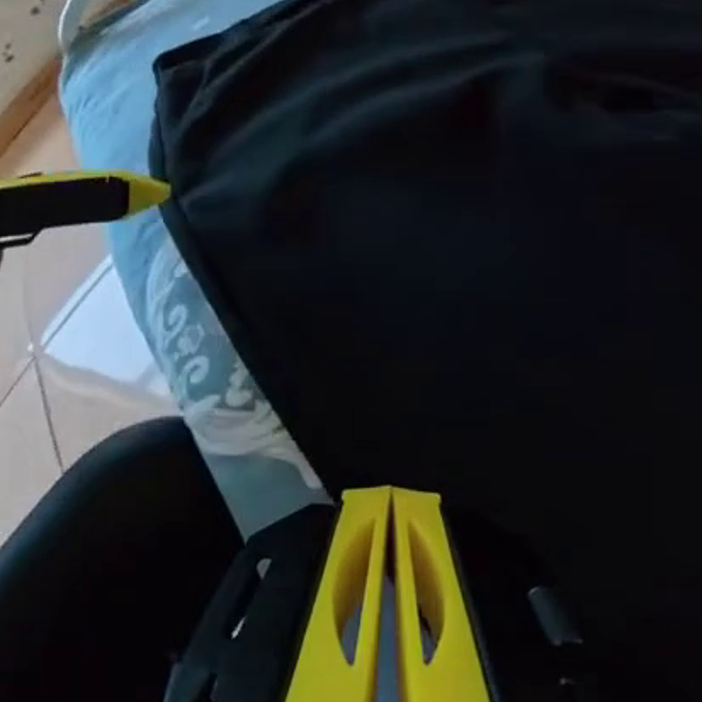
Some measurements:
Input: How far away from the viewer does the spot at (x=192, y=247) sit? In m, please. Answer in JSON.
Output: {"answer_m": 0.365}
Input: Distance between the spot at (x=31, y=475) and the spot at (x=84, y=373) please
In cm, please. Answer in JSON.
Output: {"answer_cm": 40.6}
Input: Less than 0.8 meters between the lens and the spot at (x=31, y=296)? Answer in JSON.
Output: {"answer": false}
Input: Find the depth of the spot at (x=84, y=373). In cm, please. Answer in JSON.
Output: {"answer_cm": 143.3}
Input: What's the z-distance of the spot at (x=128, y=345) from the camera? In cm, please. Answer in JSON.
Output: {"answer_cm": 137.6}
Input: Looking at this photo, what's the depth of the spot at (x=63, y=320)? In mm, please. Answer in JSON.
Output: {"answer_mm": 1586}
